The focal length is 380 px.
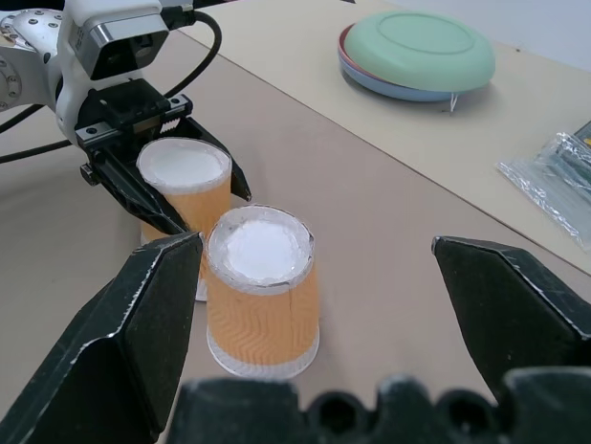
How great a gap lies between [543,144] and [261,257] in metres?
0.391

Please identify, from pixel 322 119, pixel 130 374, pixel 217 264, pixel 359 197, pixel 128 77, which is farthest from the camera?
pixel 322 119

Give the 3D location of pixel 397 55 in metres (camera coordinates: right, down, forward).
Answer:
(0.121, -0.198, 0.446)

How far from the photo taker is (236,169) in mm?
271

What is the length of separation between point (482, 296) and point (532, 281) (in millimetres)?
14

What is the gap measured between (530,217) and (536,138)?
5.91 inches

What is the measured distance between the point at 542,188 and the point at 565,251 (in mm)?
74

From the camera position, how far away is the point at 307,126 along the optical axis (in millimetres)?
423

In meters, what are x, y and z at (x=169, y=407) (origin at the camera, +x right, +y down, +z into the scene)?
(-0.024, 0.036, 0.072)

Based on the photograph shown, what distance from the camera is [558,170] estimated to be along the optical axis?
36.8 centimetres

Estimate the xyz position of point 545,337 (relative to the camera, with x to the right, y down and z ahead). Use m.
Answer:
(0.042, 0.019, 0.063)

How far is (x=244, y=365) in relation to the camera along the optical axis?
0.218 m

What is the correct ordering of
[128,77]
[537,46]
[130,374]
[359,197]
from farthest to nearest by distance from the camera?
[537,46] → [359,197] → [128,77] → [130,374]

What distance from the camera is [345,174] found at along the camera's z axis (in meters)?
0.367

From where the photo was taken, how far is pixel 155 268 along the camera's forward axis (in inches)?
2.77

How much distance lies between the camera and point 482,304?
80mm

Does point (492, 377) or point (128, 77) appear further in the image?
point (128, 77)

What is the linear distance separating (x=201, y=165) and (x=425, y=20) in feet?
1.410

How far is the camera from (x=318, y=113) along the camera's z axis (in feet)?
1.462

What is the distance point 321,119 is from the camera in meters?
0.437

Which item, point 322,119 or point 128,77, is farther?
point 322,119

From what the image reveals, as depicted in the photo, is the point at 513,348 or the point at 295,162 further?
the point at 295,162

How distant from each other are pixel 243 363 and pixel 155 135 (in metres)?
0.159
